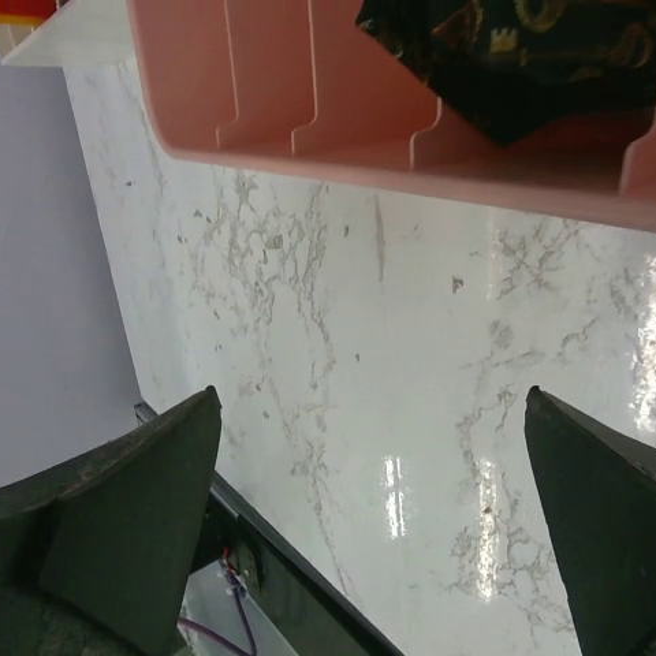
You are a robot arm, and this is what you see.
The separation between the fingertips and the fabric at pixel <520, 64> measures 9.1 centimeters.
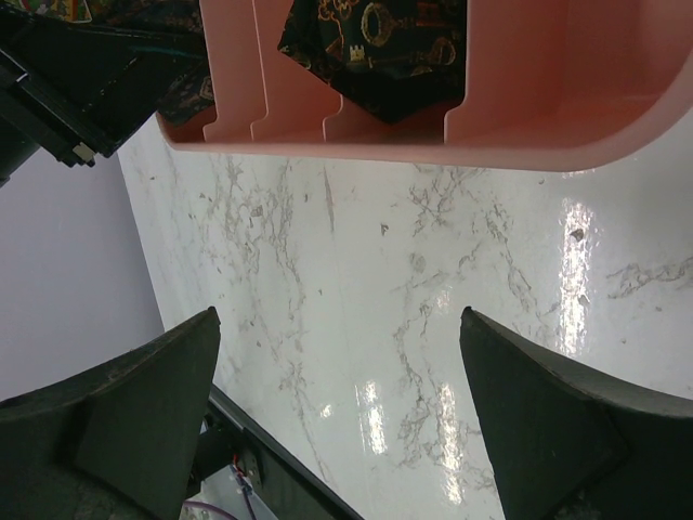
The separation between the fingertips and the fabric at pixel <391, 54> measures 8.6 centimeters.
